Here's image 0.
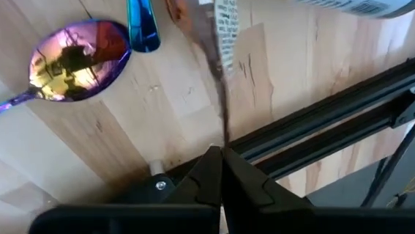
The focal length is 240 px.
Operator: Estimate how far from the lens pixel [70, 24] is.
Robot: 13.6 cm
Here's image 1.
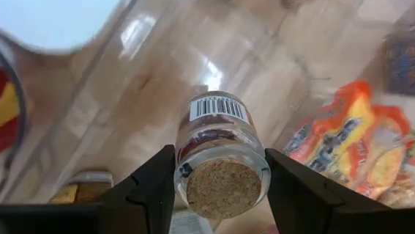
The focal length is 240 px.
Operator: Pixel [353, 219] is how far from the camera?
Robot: 5.2 cm
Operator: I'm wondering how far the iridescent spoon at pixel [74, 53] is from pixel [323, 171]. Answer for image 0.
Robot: 33.9 cm
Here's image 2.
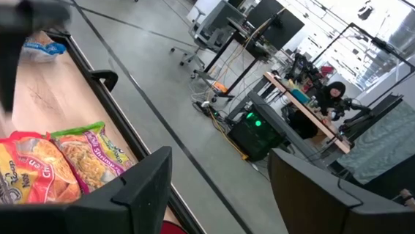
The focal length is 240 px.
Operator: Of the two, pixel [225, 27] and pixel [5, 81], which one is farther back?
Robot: pixel [225, 27]
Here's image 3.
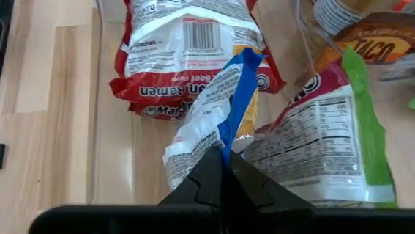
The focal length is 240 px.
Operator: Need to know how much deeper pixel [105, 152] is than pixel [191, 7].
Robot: 5.5 cm
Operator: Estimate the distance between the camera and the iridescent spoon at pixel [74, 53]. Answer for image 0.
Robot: 14.0 cm
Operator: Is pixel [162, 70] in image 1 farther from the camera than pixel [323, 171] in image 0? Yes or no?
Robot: no
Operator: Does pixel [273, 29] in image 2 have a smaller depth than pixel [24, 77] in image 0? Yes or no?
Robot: no
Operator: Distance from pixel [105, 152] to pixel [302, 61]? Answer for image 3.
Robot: 24.8 cm
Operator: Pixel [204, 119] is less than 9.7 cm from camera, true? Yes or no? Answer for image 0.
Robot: no
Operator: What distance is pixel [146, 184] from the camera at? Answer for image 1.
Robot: 6.9 cm
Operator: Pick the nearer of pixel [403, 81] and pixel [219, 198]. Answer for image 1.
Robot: pixel [219, 198]
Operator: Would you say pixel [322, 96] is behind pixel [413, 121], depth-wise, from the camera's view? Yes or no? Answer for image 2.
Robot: no
